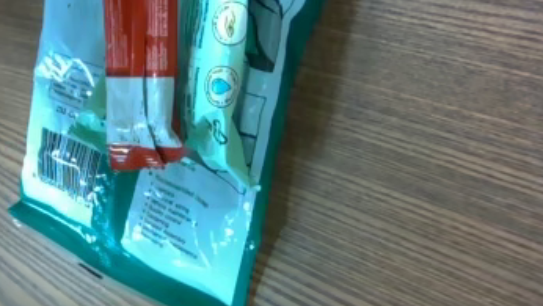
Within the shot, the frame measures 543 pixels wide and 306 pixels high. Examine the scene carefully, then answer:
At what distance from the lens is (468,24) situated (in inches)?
6.77

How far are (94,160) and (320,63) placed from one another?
11.2cm

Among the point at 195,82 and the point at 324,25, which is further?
the point at 324,25

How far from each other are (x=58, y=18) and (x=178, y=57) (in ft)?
0.28

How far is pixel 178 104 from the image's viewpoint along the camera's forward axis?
172 millimetres

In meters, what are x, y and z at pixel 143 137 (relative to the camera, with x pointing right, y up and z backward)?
(-0.044, 0.006, -0.171)

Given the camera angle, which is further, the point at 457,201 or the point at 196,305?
the point at 196,305

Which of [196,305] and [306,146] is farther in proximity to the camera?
[196,305]

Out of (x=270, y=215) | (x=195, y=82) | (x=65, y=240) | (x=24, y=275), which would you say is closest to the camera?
(x=195, y=82)

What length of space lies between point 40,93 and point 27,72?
0.04 metres

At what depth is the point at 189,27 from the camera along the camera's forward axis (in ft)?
0.55

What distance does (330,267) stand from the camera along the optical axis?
0.684 ft

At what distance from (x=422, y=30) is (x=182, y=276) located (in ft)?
0.46

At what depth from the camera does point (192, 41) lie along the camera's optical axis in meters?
0.17

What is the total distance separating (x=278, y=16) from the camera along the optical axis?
174 mm

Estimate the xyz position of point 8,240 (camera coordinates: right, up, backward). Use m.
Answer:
(-0.170, -0.056, -0.304)

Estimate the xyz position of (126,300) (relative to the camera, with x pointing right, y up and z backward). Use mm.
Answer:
(-79, -81, -265)

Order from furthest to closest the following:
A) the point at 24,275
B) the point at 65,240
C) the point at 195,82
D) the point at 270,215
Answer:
the point at 24,275 → the point at 65,240 → the point at 270,215 → the point at 195,82

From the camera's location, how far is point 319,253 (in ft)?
0.69

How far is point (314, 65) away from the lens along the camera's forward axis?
194mm

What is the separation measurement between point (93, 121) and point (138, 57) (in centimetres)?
4.1

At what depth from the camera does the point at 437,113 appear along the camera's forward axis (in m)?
0.18

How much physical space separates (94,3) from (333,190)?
127 millimetres
